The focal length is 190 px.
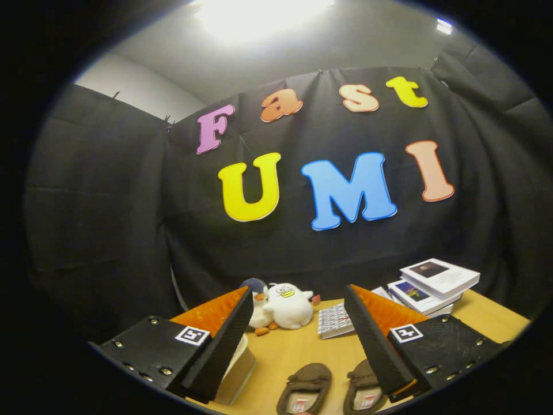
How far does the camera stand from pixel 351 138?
2.365 ft

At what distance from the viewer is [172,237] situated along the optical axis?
1.01m

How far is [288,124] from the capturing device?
830mm

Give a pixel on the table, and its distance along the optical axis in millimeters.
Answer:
[300, 351], 374 millimeters

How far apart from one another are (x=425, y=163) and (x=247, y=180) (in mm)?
808

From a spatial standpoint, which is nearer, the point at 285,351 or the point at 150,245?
the point at 285,351

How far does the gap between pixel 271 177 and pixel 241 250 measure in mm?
402

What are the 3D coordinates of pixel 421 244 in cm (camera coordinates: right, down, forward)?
(58.5, 17.0, 58.8)

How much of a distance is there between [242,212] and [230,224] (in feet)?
0.31

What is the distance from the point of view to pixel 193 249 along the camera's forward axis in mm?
956

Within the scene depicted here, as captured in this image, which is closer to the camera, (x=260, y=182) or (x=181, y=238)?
(x=260, y=182)

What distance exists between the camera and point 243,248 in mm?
846

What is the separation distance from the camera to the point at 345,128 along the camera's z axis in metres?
0.73

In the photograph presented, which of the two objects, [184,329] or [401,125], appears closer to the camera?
[184,329]

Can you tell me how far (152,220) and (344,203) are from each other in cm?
104.1

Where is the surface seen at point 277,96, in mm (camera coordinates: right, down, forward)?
(-14, -705, 881)

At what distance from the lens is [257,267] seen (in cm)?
81.8

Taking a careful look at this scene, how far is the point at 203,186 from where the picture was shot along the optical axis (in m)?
0.95
